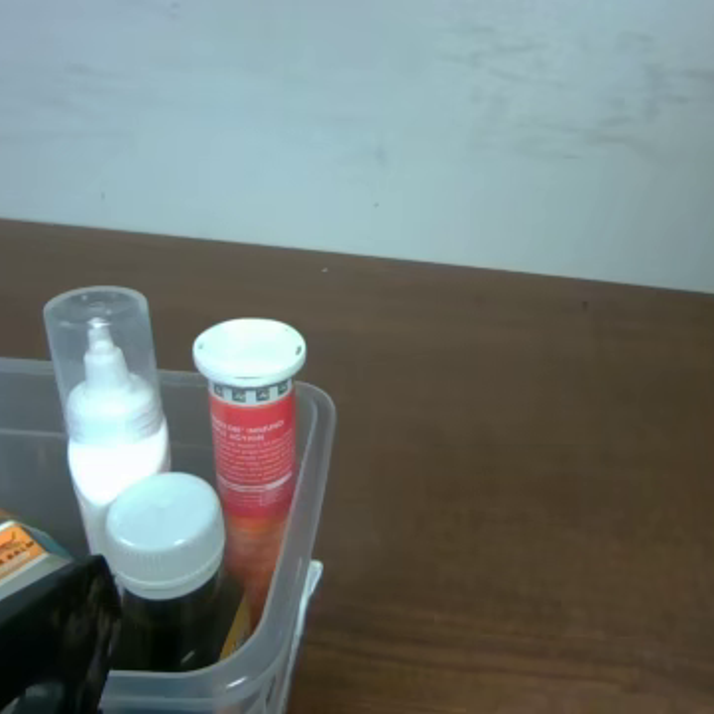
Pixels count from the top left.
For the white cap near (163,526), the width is 3 cm.
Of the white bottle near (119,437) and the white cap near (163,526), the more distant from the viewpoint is the white bottle.
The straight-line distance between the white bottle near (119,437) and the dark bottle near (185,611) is 6 cm.
